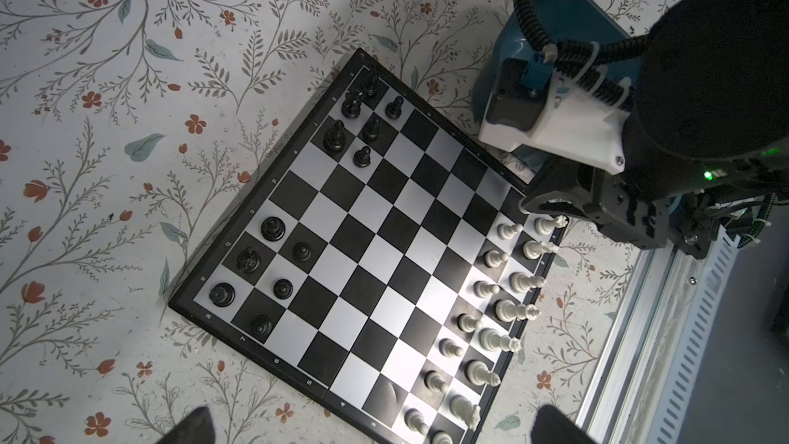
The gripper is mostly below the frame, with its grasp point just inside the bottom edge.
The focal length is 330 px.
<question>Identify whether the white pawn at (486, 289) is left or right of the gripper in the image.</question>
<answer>right</answer>
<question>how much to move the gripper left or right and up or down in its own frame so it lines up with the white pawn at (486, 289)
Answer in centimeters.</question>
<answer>right 11.1 centimeters and down 9.0 centimeters</answer>
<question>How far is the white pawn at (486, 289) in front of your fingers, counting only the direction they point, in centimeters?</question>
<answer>19.2 centimeters</answer>
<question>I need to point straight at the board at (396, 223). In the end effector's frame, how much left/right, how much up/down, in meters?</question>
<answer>right 0.026 meters and down 0.038 meters</answer>
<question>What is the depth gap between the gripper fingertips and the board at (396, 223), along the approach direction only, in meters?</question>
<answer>0.220 meters</answer>
